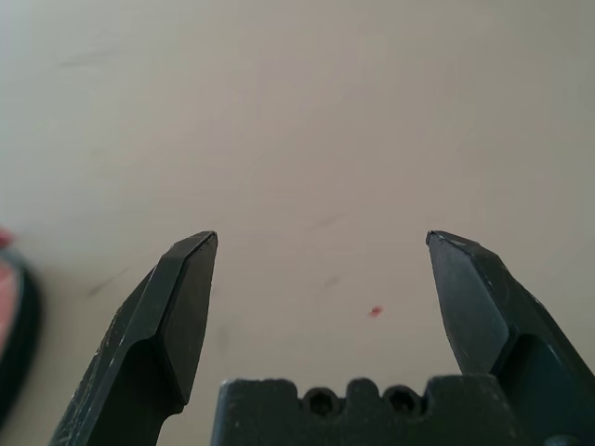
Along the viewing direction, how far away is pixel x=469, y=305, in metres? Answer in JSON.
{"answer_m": 0.093}
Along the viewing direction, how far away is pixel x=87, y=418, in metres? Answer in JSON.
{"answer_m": 0.061}
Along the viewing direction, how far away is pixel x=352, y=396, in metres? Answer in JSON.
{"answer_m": 0.061}
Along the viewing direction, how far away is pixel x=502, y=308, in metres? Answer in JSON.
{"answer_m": 0.080}
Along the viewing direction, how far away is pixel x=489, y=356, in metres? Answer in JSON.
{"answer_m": 0.082}
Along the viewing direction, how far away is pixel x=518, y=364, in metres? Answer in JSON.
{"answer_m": 0.078}
